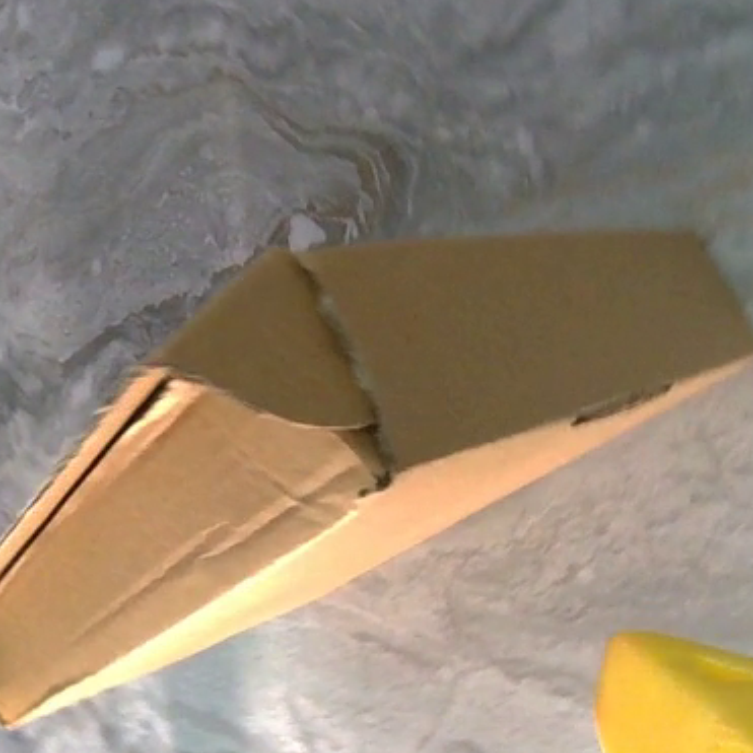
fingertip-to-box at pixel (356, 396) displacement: right: 0.5 in, up: 0.8 in and forward: 1.4 in
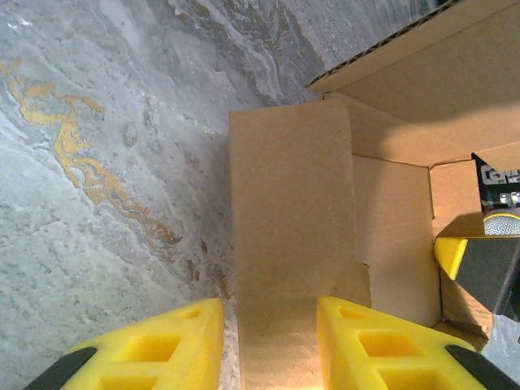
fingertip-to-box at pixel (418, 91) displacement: right: 2.2 in, up: 2.2 in and forward: 2.3 in
